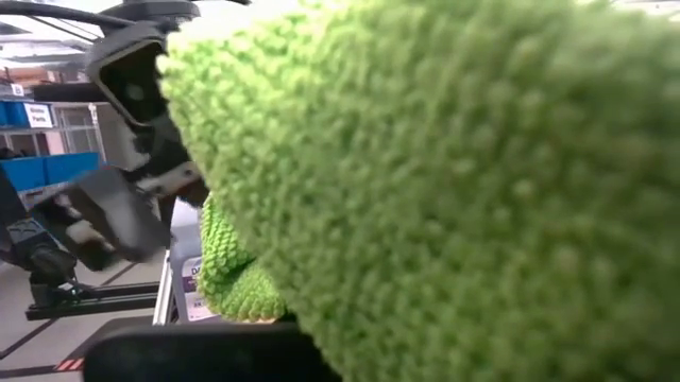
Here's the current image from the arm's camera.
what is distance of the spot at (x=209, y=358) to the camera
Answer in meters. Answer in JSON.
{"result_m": 0.035}
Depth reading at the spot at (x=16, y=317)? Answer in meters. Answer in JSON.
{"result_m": 2.355}
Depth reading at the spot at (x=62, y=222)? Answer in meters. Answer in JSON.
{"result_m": 0.208}
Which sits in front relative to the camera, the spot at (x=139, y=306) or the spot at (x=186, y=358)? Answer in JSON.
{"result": "spot at (x=186, y=358)"}
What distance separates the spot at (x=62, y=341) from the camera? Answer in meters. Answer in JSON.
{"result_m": 2.032}
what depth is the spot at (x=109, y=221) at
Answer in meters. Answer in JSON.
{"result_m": 0.167}
